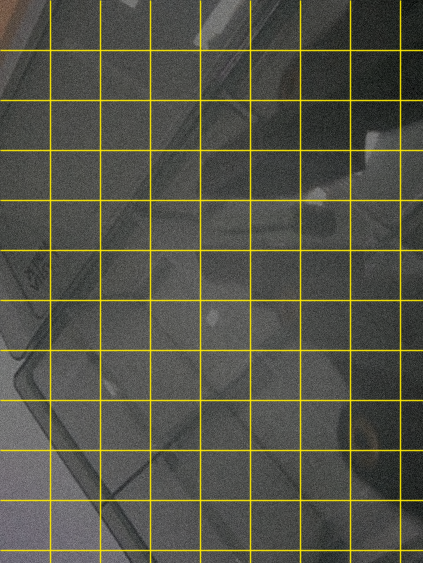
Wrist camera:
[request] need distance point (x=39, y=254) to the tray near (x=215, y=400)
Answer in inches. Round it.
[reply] around 5 inches
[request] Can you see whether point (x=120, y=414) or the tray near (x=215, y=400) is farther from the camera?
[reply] point (x=120, y=414)
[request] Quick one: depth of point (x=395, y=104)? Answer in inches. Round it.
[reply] around 2 inches
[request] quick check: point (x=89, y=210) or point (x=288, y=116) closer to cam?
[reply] point (x=288, y=116)
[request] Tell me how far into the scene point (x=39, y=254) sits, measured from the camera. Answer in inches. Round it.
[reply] around 8 inches
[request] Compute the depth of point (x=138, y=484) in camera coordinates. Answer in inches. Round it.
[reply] around 7 inches
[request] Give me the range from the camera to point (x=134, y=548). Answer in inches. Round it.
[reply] around 6 inches
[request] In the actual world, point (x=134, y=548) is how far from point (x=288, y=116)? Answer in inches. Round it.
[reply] around 6 inches
